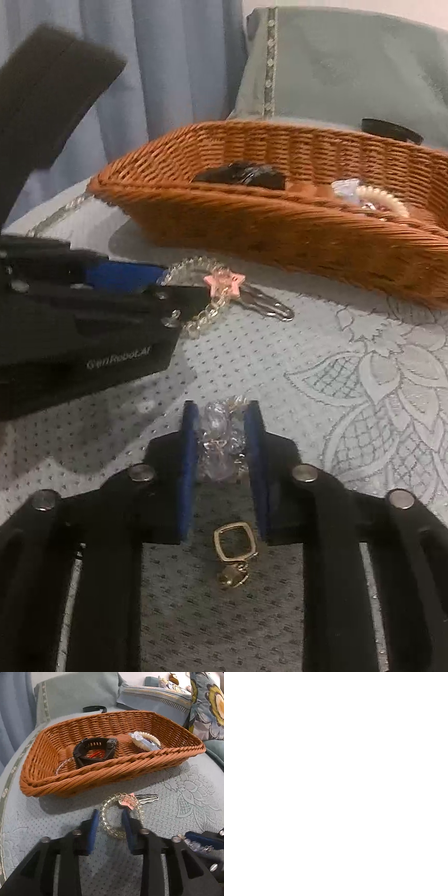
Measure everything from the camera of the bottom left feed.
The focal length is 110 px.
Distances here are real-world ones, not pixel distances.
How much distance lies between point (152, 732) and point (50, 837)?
0.996ft

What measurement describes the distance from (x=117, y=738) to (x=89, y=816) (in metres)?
0.179

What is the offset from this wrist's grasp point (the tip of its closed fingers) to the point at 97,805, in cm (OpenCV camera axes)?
(-1.7, -1.0, 0.2)

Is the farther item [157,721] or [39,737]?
[157,721]

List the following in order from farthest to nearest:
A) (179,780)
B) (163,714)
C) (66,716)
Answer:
1. (66,716)
2. (163,714)
3. (179,780)

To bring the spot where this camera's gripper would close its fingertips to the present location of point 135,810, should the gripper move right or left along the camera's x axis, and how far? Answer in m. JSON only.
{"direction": "right", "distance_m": 0.029}

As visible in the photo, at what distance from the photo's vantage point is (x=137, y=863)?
0.279 feet

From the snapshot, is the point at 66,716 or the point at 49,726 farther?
the point at 66,716

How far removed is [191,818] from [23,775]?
0.704 ft

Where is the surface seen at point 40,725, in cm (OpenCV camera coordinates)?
(-54.3, -44.7, 58.3)

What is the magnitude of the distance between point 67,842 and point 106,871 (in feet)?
0.183

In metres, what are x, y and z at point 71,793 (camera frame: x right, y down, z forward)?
(-0.050, 0.012, 0.124)

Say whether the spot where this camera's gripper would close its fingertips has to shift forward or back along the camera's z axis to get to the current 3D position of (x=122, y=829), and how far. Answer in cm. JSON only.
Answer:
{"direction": "back", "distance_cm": 2.0}

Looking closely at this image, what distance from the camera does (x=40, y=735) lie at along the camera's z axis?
151 mm

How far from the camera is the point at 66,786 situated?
8.0cm

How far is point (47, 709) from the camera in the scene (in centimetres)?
60.9

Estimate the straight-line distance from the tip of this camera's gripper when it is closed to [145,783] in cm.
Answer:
6.8

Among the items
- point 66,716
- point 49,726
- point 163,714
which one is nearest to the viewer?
point 163,714

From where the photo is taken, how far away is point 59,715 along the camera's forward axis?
683 mm

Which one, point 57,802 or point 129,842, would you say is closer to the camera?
point 129,842

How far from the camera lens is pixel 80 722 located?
0.198 m

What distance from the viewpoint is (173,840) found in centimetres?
6.2

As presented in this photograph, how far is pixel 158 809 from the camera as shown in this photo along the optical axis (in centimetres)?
12.4

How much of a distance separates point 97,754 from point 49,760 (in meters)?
0.081

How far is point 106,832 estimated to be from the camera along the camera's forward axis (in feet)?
0.358

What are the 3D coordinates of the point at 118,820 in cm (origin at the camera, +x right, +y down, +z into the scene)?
(0.8, 4.2, 11.9)

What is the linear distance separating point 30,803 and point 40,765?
68 millimetres
